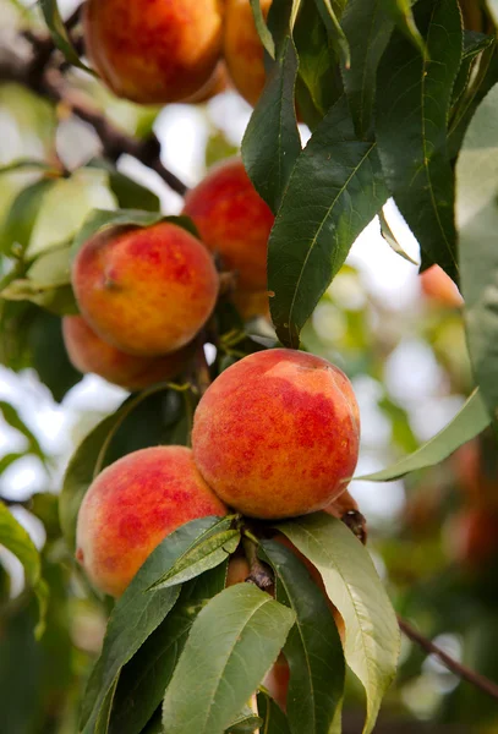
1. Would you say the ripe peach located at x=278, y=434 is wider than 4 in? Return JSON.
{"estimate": false}
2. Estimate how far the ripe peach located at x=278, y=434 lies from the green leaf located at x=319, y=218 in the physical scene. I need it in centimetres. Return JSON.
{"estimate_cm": 8.9}
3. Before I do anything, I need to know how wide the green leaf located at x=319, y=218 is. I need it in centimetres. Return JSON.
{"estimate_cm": 3.2}
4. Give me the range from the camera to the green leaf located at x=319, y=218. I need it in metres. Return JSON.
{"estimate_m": 0.568}
